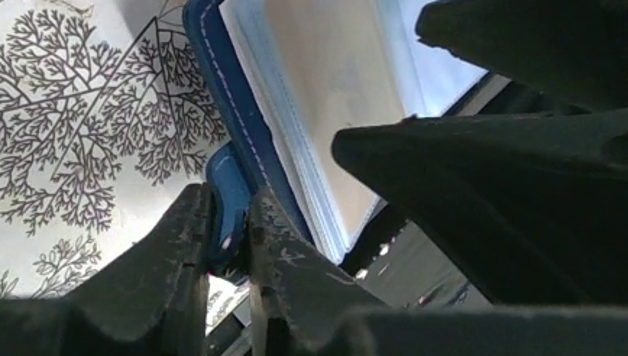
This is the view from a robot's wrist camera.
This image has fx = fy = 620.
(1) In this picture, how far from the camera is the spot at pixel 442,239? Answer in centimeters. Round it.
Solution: 17 cm.
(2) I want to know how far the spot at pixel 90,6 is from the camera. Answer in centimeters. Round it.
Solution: 14 cm.
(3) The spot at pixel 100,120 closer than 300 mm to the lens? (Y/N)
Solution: Y.
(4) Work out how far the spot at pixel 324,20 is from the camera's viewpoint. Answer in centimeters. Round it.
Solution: 18 cm.
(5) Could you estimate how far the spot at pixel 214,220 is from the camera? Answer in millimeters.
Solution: 141 mm.
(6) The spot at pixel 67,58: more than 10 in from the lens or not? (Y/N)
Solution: N.
